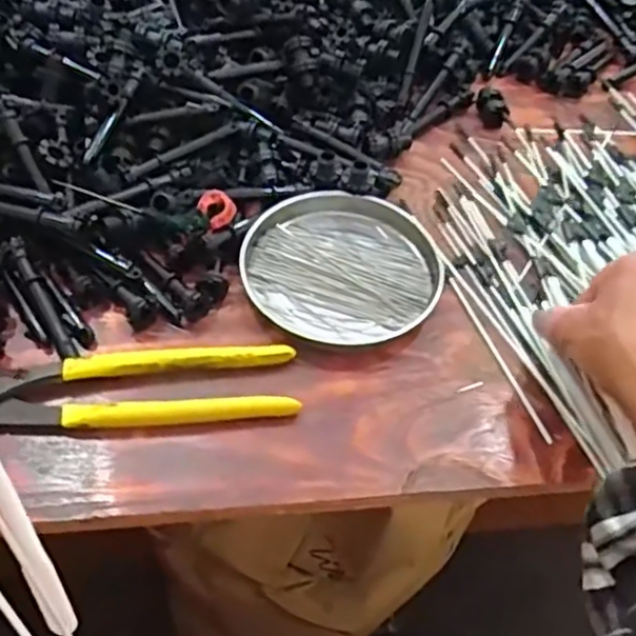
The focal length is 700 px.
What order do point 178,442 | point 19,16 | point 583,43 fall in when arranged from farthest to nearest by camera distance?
point 583,43 → point 19,16 → point 178,442

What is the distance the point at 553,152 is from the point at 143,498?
1.301ft

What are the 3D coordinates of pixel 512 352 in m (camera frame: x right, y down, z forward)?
(0.127, 0.022, 0.458)

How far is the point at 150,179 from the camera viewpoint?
49.3cm

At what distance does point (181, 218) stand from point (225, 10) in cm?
21.0

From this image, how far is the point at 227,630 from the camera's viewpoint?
0.905m

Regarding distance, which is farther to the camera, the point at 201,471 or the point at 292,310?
the point at 292,310

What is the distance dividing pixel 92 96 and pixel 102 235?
0.116m

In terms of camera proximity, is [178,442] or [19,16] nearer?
[178,442]

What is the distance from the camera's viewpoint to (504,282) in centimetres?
48.7

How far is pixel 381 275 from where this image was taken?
483mm

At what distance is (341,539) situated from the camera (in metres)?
0.925

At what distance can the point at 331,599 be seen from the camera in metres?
0.914

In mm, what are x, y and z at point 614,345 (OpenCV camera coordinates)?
(153, 14, 360)

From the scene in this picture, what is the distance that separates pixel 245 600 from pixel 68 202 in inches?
24.83

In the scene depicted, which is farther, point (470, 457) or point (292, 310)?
point (292, 310)

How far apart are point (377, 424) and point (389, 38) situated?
349 millimetres

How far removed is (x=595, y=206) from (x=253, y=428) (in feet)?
0.976

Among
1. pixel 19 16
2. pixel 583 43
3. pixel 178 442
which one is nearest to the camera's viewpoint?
pixel 178 442

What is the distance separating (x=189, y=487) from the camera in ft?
1.284

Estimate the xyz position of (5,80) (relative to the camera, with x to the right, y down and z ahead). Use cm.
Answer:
(-23.0, -17.5, 51.8)

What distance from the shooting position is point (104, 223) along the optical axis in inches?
18.09

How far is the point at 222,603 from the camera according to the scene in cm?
91.1
